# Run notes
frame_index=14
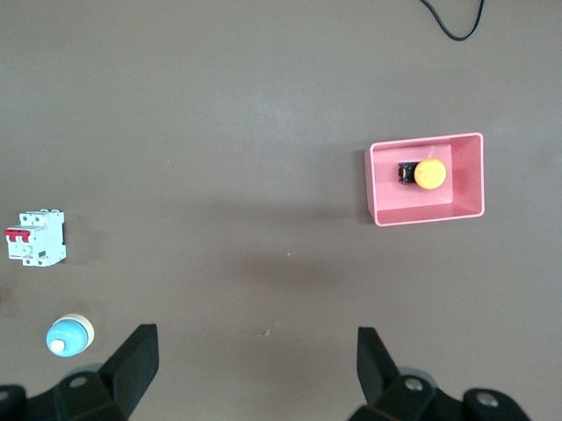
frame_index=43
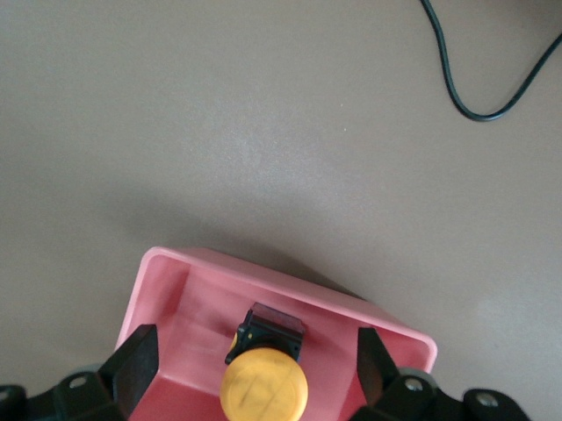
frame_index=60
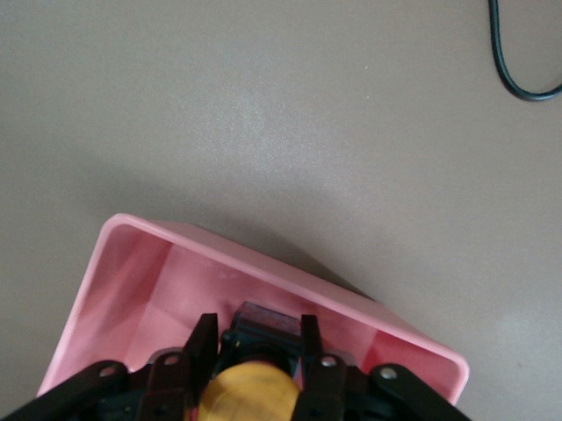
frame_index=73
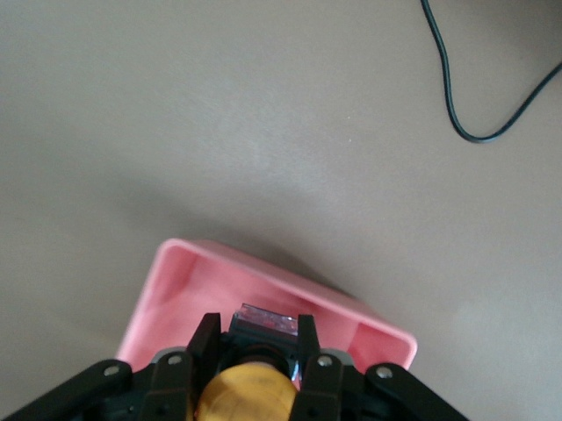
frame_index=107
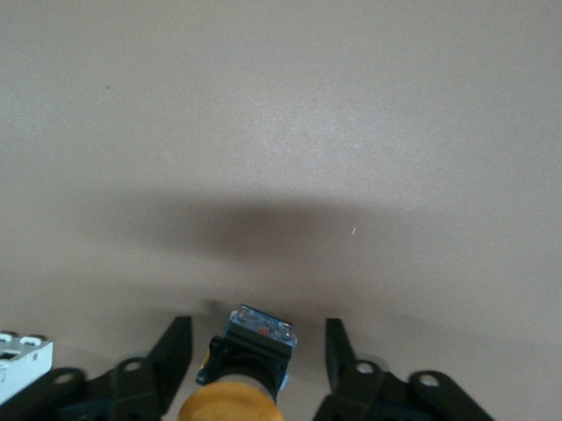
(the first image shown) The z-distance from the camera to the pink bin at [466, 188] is 18.7 inches.
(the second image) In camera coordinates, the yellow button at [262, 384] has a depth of 5.8 inches.
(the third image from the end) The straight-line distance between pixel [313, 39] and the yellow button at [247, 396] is 6.9 inches.
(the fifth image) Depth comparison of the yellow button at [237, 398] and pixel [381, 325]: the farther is pixel [381, 325].
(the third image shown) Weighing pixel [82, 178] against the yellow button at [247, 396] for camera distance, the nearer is the yellow button at [247, 396].
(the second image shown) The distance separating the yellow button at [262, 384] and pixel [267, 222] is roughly 4.2 inches.
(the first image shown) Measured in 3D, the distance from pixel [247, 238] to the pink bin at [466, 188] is 12.8 inches.
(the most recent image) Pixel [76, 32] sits 7.1 inches from the camera.
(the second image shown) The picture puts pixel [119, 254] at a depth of 8.9 inches.
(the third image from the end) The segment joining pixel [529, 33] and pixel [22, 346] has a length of 13.3 inches.
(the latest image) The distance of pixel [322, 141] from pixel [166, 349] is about 4.8 inches.
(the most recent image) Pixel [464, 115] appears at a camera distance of 7.0 inches.
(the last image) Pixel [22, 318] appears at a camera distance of 7.6 inches.
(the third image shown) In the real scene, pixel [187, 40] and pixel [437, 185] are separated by 6.4 inches, point to point.
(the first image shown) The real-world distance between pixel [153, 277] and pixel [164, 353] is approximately 5.1 inches.
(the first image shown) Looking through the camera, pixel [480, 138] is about 16.9 inches away.
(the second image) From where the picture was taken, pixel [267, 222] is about 9.0 inches away.
